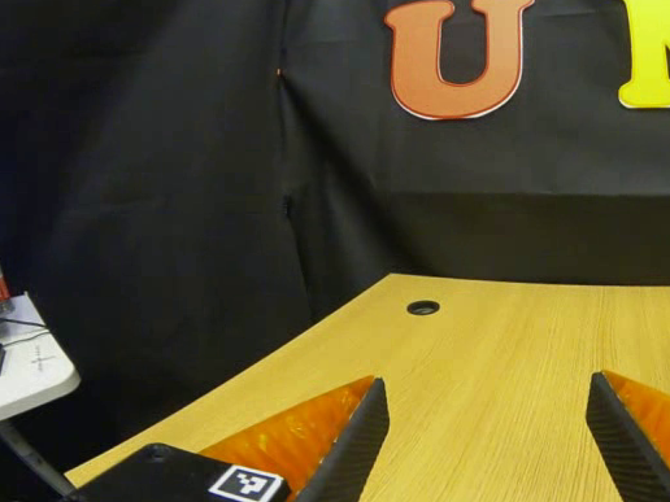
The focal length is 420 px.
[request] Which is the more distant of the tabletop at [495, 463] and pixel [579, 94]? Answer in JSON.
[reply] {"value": "pixel [579, 94]"}
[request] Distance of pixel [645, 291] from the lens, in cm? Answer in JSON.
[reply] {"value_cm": 51.9}
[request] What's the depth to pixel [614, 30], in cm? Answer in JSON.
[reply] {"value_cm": 45.6}
